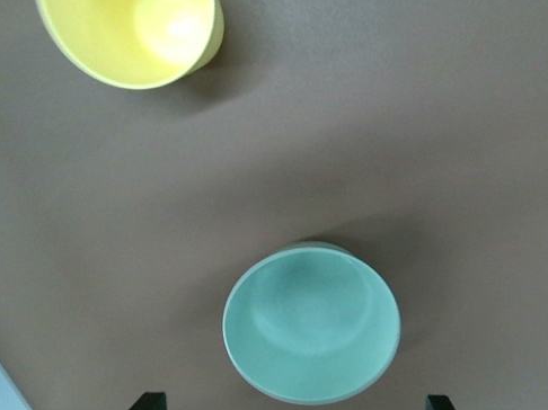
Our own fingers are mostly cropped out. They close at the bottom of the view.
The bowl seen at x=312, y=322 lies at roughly thirteen inches from the camera.
